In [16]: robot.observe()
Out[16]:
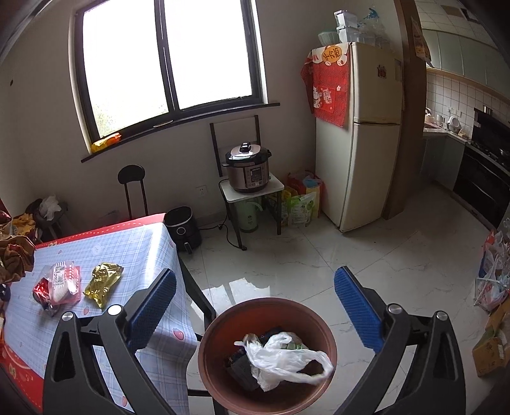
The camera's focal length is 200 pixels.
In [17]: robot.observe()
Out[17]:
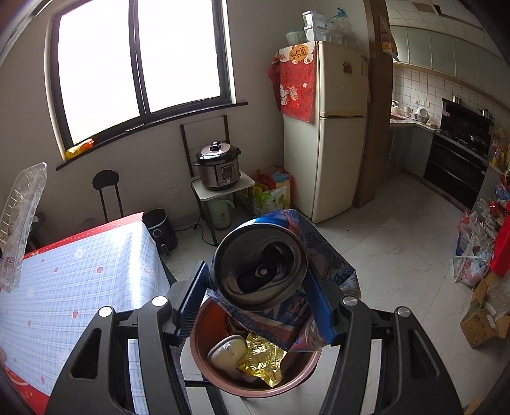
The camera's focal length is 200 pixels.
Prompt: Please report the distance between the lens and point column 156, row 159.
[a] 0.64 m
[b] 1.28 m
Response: [b]

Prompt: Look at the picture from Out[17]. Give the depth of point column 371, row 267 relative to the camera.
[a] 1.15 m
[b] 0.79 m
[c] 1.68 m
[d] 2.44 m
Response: [a]

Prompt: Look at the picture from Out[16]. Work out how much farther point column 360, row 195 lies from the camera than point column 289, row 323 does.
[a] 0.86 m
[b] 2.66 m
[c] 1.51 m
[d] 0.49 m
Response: [a]

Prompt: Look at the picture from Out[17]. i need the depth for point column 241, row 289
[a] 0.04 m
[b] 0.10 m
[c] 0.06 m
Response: [b]

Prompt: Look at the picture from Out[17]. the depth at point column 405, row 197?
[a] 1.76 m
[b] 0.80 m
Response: [a]

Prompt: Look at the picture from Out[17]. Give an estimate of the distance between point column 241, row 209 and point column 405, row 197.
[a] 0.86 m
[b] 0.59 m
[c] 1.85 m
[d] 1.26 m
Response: [c]

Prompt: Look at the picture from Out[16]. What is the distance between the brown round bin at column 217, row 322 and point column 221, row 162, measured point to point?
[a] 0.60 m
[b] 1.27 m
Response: [b]

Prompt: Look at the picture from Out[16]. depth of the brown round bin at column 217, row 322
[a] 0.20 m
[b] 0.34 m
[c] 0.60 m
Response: [b]

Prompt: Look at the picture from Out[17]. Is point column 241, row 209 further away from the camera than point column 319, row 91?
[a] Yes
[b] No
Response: [a]

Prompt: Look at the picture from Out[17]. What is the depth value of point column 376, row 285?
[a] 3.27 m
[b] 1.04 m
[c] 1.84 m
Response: [b]

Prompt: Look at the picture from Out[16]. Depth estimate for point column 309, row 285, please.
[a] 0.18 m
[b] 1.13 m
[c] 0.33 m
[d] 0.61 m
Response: [b]

